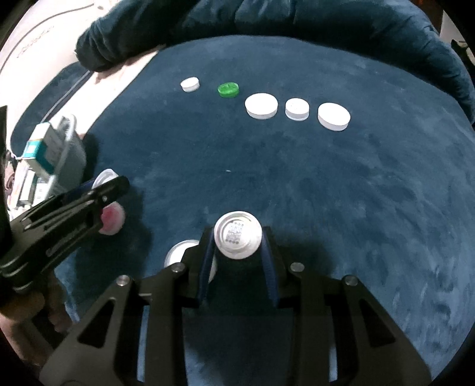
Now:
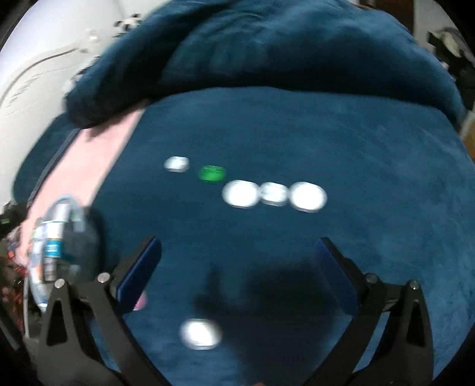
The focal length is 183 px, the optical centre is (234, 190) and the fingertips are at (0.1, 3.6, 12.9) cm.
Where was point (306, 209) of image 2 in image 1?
[331, 124]
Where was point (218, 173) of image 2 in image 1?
[238, 89]
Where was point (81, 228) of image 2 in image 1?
[71, 135]
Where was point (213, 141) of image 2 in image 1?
[233, 68]
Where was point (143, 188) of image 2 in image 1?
[151, 105]
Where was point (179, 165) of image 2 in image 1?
[195, 84]
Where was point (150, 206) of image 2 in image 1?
[156, 119]
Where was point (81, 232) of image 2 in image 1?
[70, 140]
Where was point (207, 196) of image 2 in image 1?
[224, 107]
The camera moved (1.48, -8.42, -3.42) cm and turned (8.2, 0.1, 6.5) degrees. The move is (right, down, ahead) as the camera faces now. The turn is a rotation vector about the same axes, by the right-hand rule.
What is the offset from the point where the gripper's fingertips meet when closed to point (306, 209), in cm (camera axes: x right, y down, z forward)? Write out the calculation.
Same point in image 1: (331, 124)
Lens distortion: too large to triangulate
Depth ≈ 22.5 cm
Right of the camera ≈ 9.4 cm
Down from the camera ≈ 2.5 cm
Offset = (right, down, depth) - fingertips = (9.4, 2.5, 22.5) - (0.1, 3.6, 12.9) = (9.3, -1.1, 9.6) cm
Between the fingers? no
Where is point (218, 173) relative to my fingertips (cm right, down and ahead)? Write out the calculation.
Same point in image 1: (238, 89)
Lens distortion: too large to triangulate
Depth ≈ 29.3 cm
Right of the camera = (x - centre x) × depth / focal length = (218 - 234) × 29.3 / 183 = -2.6 cm
Down from the camera = (y - centre y) × depth / focal length = (173 - 190) × 29.3 / 183 = -2.7 cm
Offset = (right, down, depth) - fingertips = (-2.6, -2.7, 29.3) - (0.1, 3.6, 12.9) = (-2.7, -6.3, 16.4) cm
Between the fingers? no
